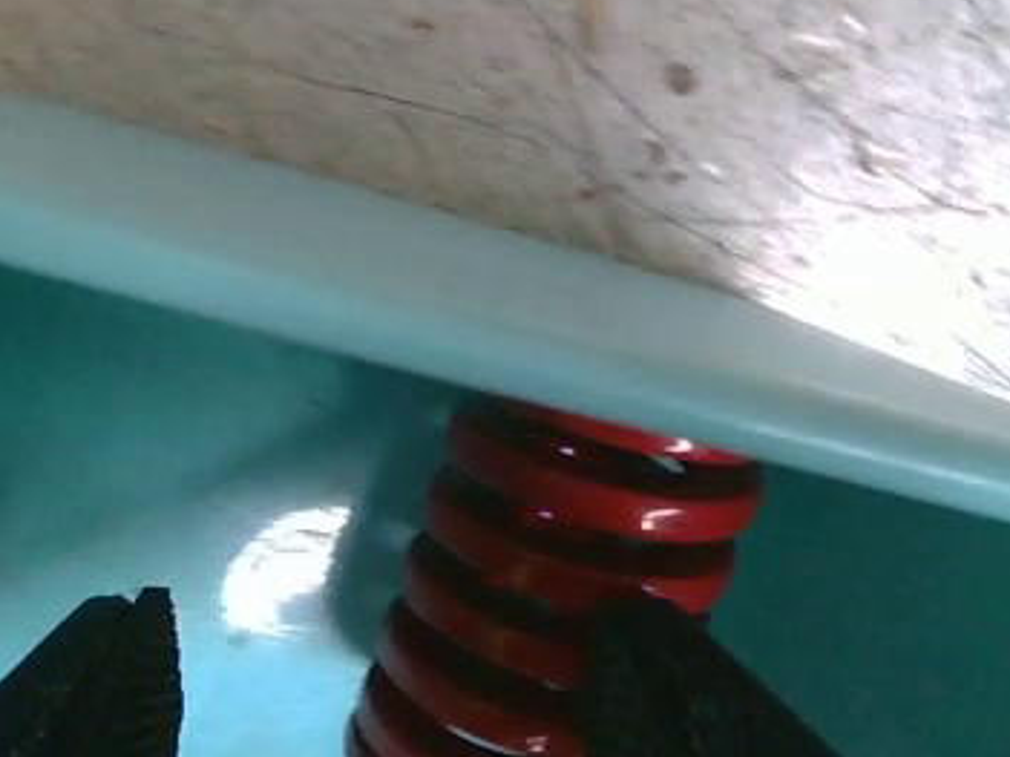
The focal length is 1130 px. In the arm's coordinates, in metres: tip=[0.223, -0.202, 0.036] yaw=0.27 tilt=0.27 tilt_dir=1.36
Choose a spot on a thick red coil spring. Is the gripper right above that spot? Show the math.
Thick red coil spring: pixel (559, 510)
Spot straight below the gripper: (379, 605)
Gap right in the picture ≈ 0.015 m
Gap up in the picture ≈ 0.012 m
Picture right, in the arm's axes = (cos(yaw), sin(yaw)) = (cos(0.27), sin(0.27)) = (0.964, 0.267)
Picture up, in the arm's axes = (-sin(yaw), cos(yaw)) = (-0.267, 0.964)
Move = gap right × picture right + gap up × picture up = 0.015 × (0.964, 0.267) + 0.012 × (-0.267, 0.964) = (0.011, 0.016) m
New position = tip + move = (0.223, -0.202) + (0.011, 0.016) = (0.234, -0.186) m
Distance to move = √(0.011² + 0.016²) = 0.019 m
Lined up (within 0.02 m)? 0.019 < 0.02, so yes
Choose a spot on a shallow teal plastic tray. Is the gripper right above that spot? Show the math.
Shallow teal plastic tray: pixel (171, 346)
Spot straight below the gripper: (379, 605)
Gap right in the picture ≈ -0.020 m
Gap up in the picture ≈ 0.021 m
Picture right, in the arm's axes = (cos(yaw), sin(yaw)) = (cos(0.27), sin(0.27)) = (0.964, 0.267)
Picture up, in the arm's axes = (-sin(yaw), cos(yaw)) = (-0.267, 0.964)
Move = gap right × picture right + gap up × picture up = -0.020 × (0.964, 0.267) + 0.021 × (-0.267, 0.964) = (-0.025, 0.015) m
New position = tip + move = (0.223, -0.202) + (-0.025, 0.015) = (0.198, -0.187) m
Distance to move = √((-0.025)² + 0.015²) = 0.029 m
Lined up (within 0.02 m)? 0.029 ≥ 0.02, so no
